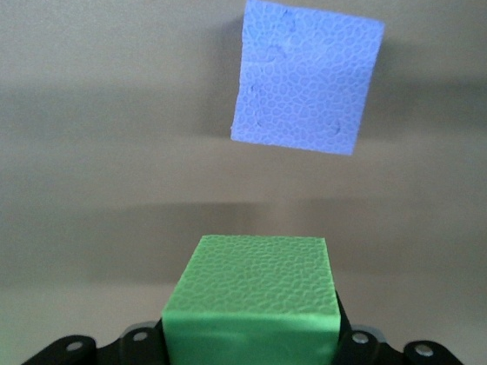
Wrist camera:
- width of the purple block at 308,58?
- Somewhere near 0.055 m.
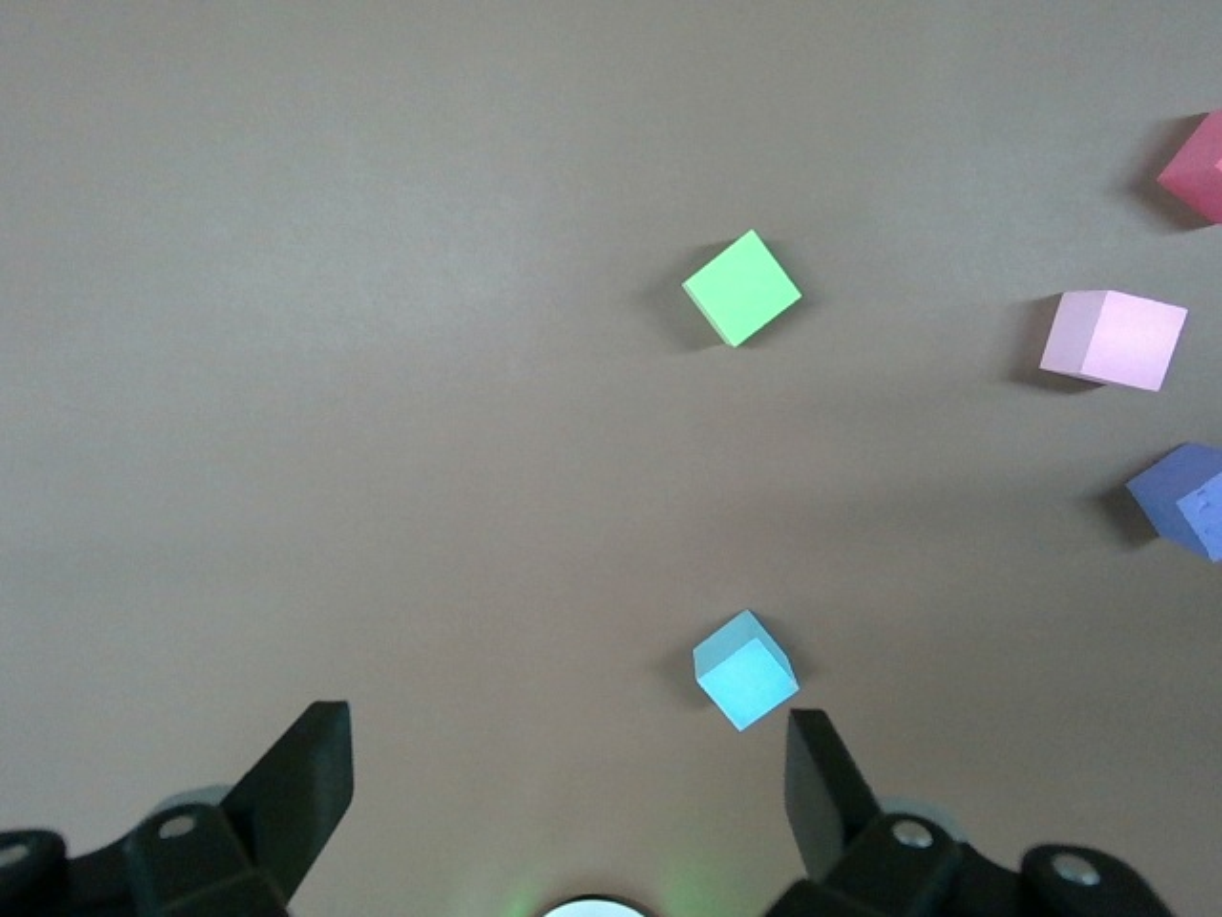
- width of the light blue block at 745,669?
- Somewhere near 0.067 m.
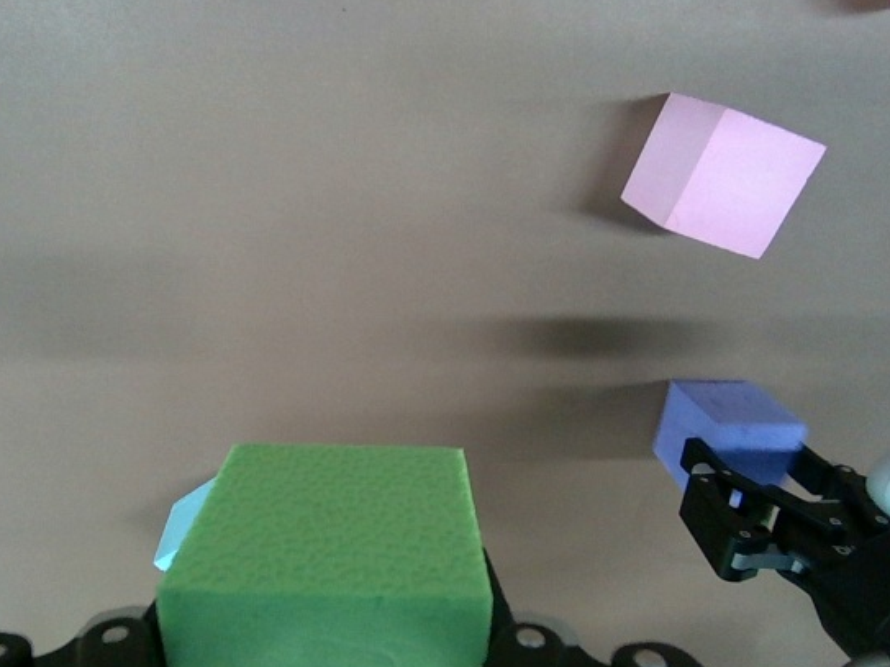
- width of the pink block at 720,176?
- Somewhere near 0.080 m.
